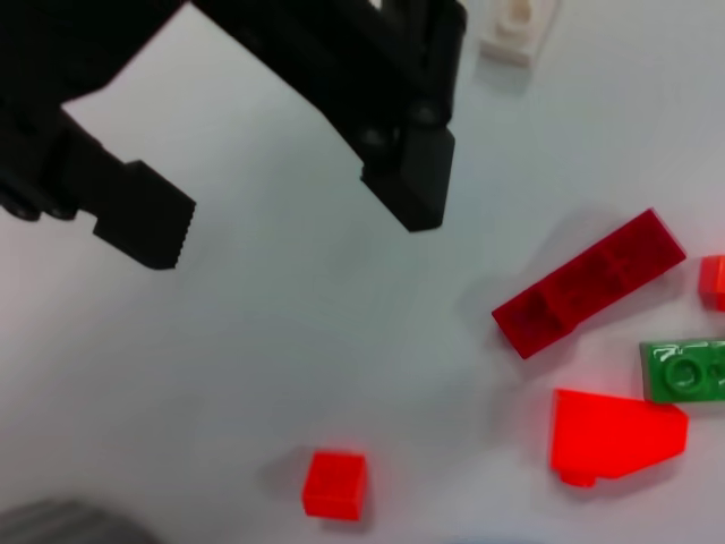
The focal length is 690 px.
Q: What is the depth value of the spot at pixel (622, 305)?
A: 191 millimeters
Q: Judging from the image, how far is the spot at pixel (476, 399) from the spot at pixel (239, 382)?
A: 72 millimeters
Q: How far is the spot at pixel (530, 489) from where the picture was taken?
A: 196 millimeters
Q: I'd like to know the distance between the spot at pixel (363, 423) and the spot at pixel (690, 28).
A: 143 millimeters
